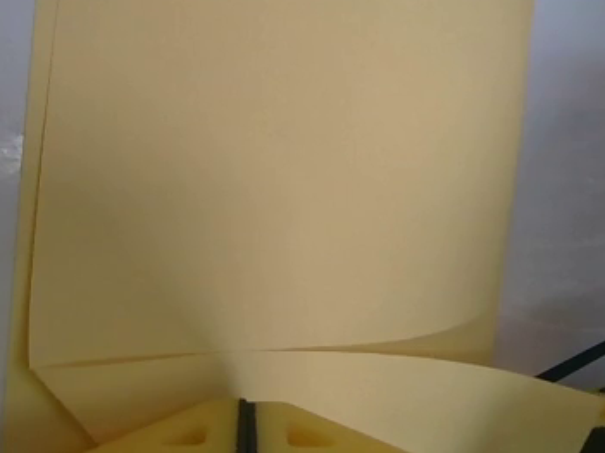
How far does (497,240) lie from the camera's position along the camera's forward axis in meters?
0.142

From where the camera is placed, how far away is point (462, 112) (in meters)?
0.129

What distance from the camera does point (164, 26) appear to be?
0.082m

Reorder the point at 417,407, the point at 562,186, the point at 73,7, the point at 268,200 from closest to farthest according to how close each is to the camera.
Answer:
the point at 73,7, the point at 268,200, the point at 417,407, the point at 562,186

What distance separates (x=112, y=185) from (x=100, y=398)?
2.6cm

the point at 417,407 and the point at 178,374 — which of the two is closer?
the point at 178,374

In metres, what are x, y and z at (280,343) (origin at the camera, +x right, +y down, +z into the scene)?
(-0.003, 0.017, 0.102)

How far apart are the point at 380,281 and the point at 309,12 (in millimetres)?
45

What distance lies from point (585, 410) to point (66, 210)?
113 millimetres

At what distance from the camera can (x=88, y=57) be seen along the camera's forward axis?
7.6cm

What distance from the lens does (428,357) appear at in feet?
0.420

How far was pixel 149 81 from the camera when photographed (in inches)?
3.21

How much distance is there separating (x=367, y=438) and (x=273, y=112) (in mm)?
45

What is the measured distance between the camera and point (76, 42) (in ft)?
0.244

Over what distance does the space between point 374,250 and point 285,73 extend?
0.035 metres

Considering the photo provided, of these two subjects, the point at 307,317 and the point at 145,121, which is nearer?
the point at 145,121

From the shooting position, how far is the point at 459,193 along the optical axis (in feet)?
0.430

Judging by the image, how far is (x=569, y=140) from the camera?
160 mm

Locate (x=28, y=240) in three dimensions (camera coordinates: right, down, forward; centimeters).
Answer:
(-3.1, 0.2, 7.4)

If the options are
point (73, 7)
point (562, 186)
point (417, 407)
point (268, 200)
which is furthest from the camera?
point (562, 186)

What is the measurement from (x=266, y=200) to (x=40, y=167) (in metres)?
0.034

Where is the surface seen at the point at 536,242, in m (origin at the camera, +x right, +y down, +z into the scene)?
(0.051, 0.003, 0.155)

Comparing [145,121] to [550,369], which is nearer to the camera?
[145,121]
